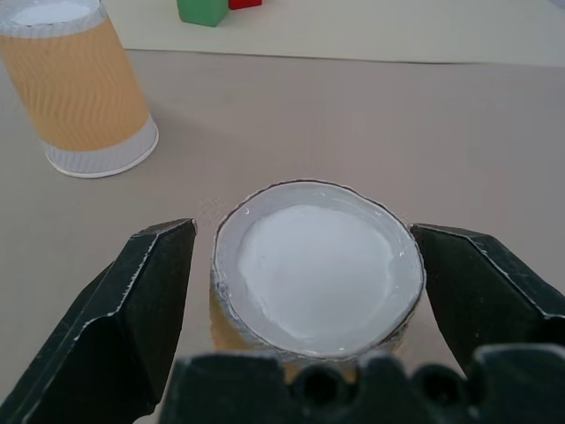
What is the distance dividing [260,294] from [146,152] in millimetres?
192

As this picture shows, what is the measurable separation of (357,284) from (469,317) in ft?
0.080

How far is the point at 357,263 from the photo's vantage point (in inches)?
3.27

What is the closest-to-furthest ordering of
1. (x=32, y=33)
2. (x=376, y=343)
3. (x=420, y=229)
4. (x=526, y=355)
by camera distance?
(x=526, y=355), (x=376, y=343), (x=420, y=229), (x=32, y=33)

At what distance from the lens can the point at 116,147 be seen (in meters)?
0.216

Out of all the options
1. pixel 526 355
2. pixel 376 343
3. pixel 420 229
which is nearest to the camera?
pixel 526 355

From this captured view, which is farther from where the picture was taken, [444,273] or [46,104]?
[46,104]

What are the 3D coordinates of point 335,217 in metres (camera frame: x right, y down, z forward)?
(0.015, 0.002, 0.092)

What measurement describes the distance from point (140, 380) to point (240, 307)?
0.076 feet

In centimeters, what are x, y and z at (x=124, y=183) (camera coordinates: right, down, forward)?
(-10.0, -1.8, 22.6)

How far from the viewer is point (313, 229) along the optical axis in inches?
3.52

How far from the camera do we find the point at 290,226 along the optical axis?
0.089m

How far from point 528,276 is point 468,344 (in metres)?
0.021

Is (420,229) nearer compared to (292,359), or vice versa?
(292,359)

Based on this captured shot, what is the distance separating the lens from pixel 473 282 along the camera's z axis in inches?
2.84

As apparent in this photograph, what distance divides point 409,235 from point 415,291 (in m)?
0.016

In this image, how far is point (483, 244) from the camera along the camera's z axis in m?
0.073

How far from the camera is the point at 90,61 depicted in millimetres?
183

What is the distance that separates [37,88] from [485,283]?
22.3 centimetres

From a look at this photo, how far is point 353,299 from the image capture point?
7.8 cm

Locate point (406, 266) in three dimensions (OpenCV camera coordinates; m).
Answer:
(0.030, 0.013, 0.081)

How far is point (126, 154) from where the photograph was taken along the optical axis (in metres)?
0.224
